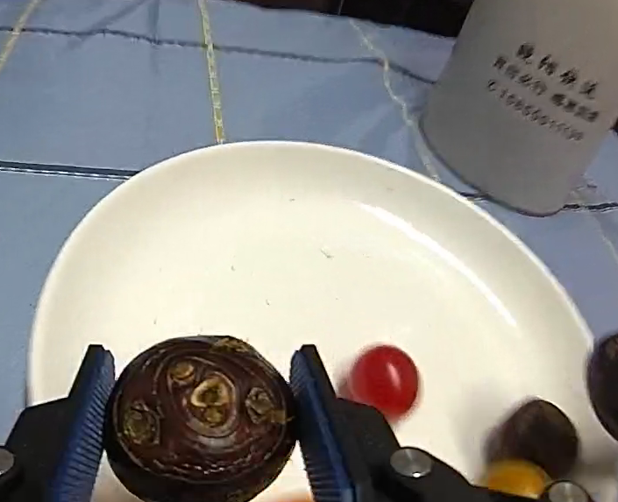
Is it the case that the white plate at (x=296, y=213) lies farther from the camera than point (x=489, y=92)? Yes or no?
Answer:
no
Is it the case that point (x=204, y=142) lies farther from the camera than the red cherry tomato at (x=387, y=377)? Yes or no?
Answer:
yes
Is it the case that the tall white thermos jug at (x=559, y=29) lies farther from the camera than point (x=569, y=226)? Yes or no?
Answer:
no
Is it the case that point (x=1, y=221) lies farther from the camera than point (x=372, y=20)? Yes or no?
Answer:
no
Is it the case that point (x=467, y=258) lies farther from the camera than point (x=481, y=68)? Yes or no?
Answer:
no
